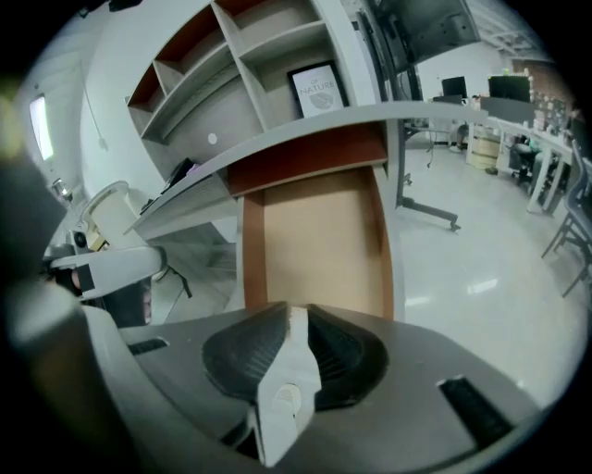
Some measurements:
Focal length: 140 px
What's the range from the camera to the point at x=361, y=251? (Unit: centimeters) 18.3 centimeters
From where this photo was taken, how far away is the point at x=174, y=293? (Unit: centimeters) 53.8 centimeters
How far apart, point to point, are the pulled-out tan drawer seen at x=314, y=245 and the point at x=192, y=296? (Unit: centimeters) 77.4 centimeters
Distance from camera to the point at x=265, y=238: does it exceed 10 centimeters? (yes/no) Yes
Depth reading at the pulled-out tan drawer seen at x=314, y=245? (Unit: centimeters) 20.6 centimeters
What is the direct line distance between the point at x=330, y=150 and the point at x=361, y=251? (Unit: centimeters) 13.6 centimeters
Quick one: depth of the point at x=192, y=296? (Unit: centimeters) 59.9 centimeters
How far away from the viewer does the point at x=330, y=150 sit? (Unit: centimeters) 14.1 centimeters
